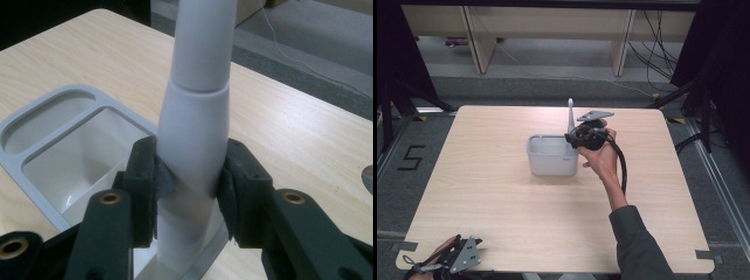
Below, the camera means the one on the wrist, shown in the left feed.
(1) How much farther away does the surface at x=275, y=33 sit than the surface at x=120, y=47?
Solution: 133.5 centimetres
(2) Which is farther out, the surface at x=278, y=253 or the surface at x=236, y=96?
Solution: the surface at x=236, y=96
(3) Say the depth of the white toothbrush handle at x=195, y=123.
Solution: 7.9 centimetres
(4) Can you tell me whether the surface at x=53, y=101 or the surface at x=239, y=224 is closer to the camera?
Solution: the surface at x=239, y=224
